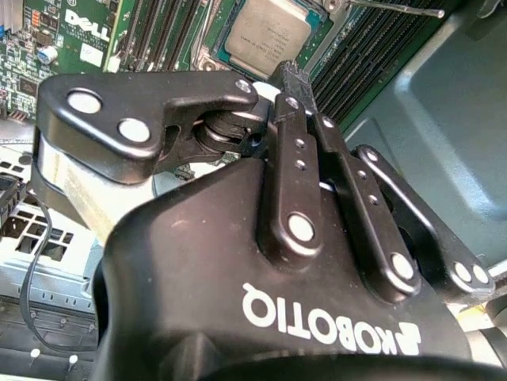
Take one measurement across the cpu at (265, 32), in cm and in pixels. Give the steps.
Physical span ≈ 4.3 cm
Opposite edges: (237, 16), (298, 52)
Span in pixels = sqrt((298 - 237)^2 + (52 - 16)^2) = 71 px
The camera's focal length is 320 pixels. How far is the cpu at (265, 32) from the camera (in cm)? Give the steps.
Depth = focal length * physical span / span in pixels = 320 * 4.3 / 71 = 19.4 cm
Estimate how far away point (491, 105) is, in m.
0.150
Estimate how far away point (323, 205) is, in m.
0.082
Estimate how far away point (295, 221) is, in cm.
6.3
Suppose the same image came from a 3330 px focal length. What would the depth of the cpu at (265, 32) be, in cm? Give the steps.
Depth = focal length * physical span / span in pixels = 3330 * 4.3 / 71 = 201.7 cm
